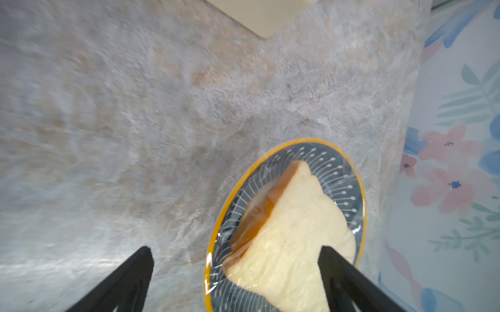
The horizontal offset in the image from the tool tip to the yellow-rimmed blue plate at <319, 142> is 82 mm to the right.
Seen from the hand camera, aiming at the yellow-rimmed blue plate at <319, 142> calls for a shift up.
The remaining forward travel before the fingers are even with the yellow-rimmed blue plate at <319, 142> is 106 mm.
